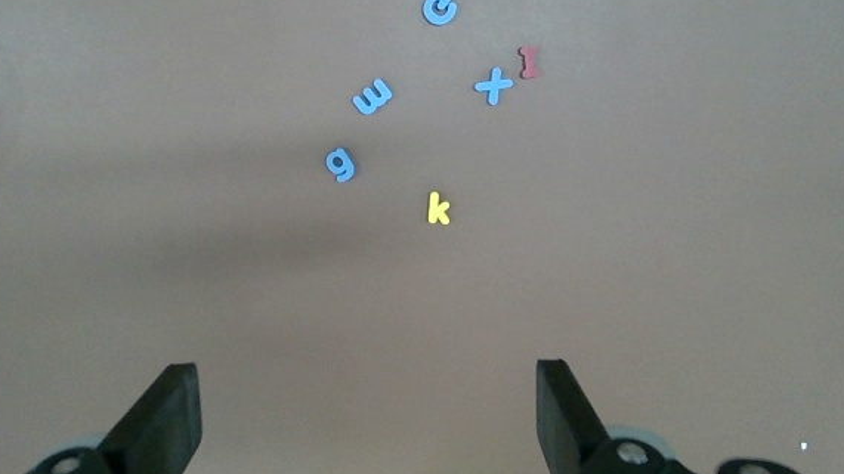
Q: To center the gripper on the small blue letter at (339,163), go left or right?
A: Left for the small blue letter at (339,163).
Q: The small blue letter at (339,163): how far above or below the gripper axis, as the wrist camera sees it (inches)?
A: Roughly 0.3 inches up.
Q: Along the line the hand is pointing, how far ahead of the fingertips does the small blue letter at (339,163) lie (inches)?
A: Around 17.3 inches to go.
